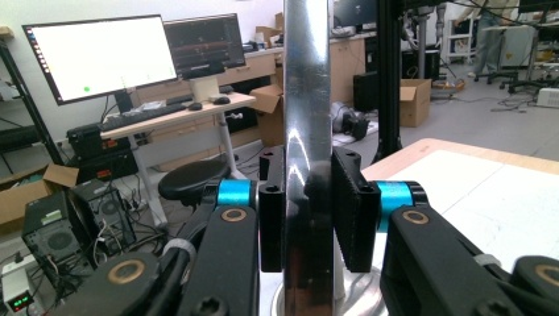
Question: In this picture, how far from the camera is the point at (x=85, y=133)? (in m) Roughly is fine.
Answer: 2.4 m

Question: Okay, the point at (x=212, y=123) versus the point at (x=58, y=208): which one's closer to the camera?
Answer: the point at (x=58, y=208)

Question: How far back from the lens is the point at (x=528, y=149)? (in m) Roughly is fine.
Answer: 1.9 m

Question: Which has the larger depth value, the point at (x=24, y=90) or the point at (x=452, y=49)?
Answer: the point at (x=452, y=49)

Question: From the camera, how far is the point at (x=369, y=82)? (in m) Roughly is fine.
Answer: 3.1 m

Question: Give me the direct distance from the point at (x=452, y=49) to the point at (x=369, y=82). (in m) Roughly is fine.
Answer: 2.0 m

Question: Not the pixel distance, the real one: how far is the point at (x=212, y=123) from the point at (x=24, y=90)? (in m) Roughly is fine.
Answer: 1.6 m

